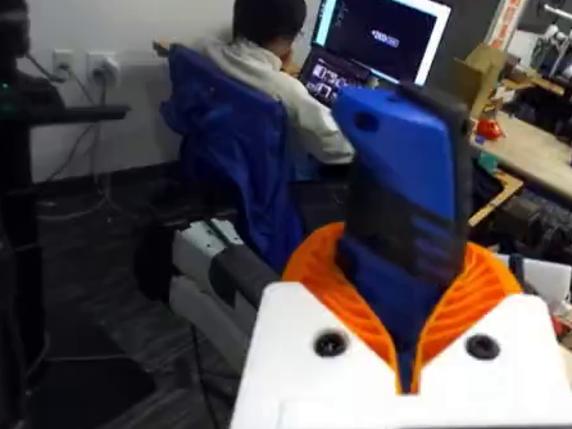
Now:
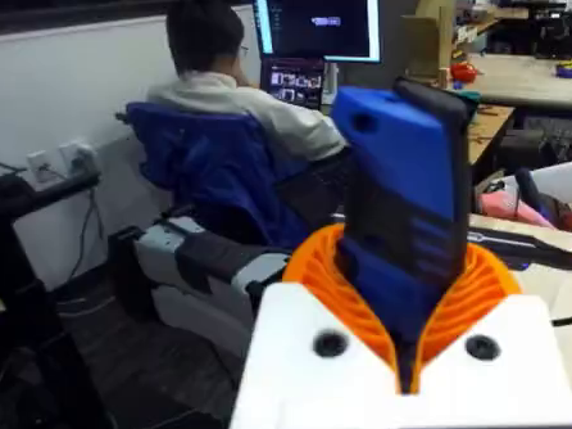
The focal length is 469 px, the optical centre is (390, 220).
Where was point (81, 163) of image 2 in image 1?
[101, 75]
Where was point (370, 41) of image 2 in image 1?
[419, 70]
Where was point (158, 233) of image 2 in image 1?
[200, 230]
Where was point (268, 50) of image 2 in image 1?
[320, 42]
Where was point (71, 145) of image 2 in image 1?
[99, 55]
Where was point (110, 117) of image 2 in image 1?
[149, 45]
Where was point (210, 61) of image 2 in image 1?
[269, 39]
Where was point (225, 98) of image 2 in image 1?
[264, 76]
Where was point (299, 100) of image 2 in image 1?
[331, 99]
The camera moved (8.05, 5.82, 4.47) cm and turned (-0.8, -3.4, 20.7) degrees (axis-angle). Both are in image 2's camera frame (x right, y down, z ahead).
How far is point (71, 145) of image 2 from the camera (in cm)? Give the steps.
Same point in image 1: (99, 55)
Lens distortion: small
Without the rotation = (99, 55) rotated by (0.8, 3.4, -20.7) degrees = (96, 159)
Disparity in x = 96 − 71 = 25 px
Pixels from centre = 96 − 390 = -294 px
Depth = (focal length × move right − pixels from centre × move ahead) ÷ disparity = (469 × 8.05 − (-294) × 4.47) ÷ 25 = (3775.45 − (-1314.18)) ÷ 25 = 5089.63 ÷ 25 = 203.6 cm
